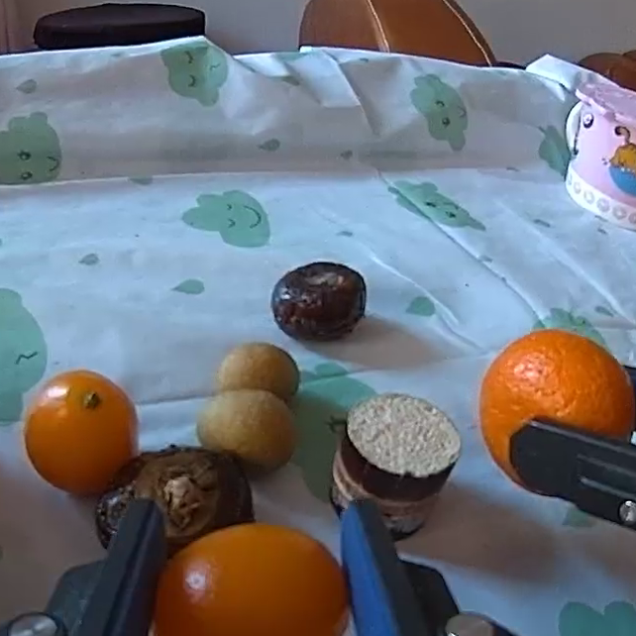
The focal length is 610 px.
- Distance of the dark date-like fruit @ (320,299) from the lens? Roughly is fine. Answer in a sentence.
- Along the camera's viewing axis, the dark date-like fruit @ (320,299) is 22 cm out.
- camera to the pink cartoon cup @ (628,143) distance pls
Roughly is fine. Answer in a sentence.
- From the lens, the pink cartoon cup @ (628,143) is about 33 cm away.
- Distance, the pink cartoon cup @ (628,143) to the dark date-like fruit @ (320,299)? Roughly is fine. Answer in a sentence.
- The vector from the pink cartoon cup @ (628,143) to the dark date-like fruit @ (320,299) has a length of 28 cm.
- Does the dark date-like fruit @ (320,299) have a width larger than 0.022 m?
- Yes
